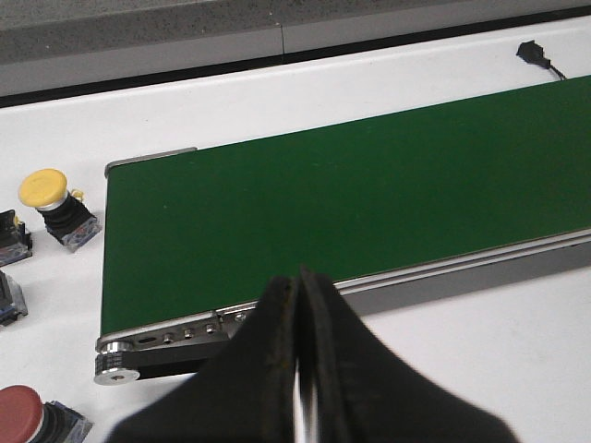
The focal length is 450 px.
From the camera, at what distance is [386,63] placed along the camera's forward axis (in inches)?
21.93

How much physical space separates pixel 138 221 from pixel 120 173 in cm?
5.5

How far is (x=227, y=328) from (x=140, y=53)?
1.161 ft

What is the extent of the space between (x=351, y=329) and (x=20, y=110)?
574 millimetres

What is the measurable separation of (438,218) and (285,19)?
1.001 feet

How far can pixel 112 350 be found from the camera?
29.2 cm

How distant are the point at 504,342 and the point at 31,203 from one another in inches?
15.21

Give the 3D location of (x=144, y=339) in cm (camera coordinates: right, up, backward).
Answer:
(-10.1, -9.2, -30.2)

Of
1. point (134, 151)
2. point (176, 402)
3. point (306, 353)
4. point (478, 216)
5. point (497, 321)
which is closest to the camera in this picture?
point (176, 402)

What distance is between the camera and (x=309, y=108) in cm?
51.6

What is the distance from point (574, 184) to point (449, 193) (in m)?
0.096

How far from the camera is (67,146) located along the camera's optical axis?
496mm

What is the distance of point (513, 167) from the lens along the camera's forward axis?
0.363 metres

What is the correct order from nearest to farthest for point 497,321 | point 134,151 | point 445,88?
point 497,321 < point 134,151 < point 445,88

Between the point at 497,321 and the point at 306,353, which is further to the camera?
the point at 497,321

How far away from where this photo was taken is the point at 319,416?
7.6 cm

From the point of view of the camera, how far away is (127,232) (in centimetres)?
34.6

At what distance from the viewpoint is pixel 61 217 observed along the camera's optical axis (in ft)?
1.276

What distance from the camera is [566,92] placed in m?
0.410

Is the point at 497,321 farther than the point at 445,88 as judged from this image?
No

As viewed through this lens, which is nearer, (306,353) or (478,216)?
(306,353)

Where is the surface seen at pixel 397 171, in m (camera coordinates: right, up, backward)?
(0.082, 0.024, -0.368)

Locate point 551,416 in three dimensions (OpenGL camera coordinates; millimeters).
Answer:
(180, -152, -321)
